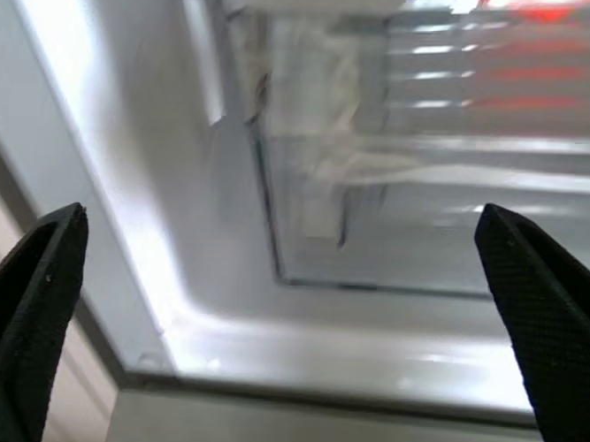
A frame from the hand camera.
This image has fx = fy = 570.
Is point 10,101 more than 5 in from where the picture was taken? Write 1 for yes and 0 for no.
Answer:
1
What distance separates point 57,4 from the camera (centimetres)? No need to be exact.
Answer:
~14 cm
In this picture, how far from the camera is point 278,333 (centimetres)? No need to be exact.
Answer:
~26 cm
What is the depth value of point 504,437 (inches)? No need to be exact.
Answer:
~10 in
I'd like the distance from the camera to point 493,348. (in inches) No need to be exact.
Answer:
~10 in
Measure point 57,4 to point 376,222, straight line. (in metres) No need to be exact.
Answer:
~0.16 m
